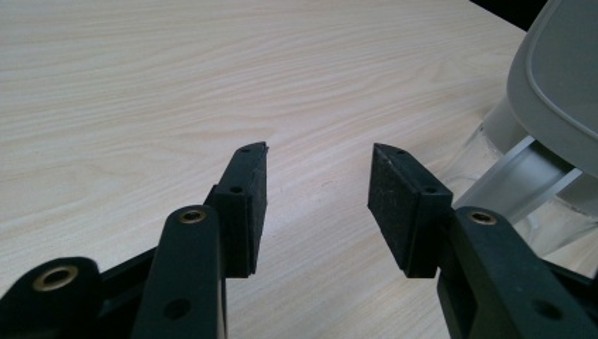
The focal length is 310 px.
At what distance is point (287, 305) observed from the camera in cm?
15.0

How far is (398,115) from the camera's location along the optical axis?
0.27 meters

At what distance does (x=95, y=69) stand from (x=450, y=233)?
0.27 meters

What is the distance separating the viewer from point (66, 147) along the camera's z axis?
0.18 metres

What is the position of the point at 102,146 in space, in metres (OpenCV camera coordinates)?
(-0.123, -0.014, 0.190)

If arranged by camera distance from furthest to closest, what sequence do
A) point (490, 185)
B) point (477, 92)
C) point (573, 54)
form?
point (477, 92), point (490, 185), point (573, 54)

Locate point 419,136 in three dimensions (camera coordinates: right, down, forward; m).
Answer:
(0.104, -0.028, 0.260)

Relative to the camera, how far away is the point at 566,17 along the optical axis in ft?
0.33

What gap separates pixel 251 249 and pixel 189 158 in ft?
0.43

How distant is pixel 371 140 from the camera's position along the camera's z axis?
244mm

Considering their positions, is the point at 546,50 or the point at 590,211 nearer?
the point at 546,50

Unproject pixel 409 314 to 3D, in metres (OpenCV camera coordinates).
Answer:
(0.059, 0.076, 0.159)

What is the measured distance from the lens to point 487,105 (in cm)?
31.7

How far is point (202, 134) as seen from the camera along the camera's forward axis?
212 mm

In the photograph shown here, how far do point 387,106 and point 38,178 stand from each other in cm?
25.9

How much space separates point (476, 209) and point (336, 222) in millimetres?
117

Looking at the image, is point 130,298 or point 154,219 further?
point 154,219

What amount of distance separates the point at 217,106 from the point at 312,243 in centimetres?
12.9

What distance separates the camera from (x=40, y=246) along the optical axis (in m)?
0.15

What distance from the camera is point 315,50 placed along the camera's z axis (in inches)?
12.67

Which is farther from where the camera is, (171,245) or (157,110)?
(157,110)

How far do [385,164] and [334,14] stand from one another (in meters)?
0.36

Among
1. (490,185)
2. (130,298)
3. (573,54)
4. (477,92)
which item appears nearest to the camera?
(130,298)
